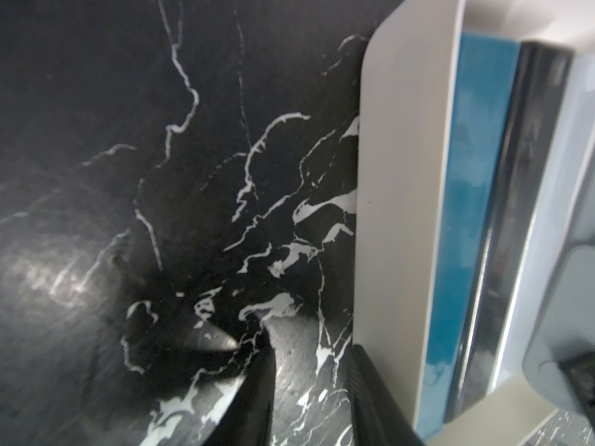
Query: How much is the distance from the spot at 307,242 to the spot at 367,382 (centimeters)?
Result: 4.6 centimetres
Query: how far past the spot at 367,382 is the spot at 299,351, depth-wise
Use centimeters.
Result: 2.7 centimetres
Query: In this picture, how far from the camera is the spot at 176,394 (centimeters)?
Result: 8.8 centimetres
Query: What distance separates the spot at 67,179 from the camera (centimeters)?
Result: 6.4 centimetres
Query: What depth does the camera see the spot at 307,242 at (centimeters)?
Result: 9.3 centimetres
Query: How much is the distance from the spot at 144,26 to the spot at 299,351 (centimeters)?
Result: 11.0 centimetres
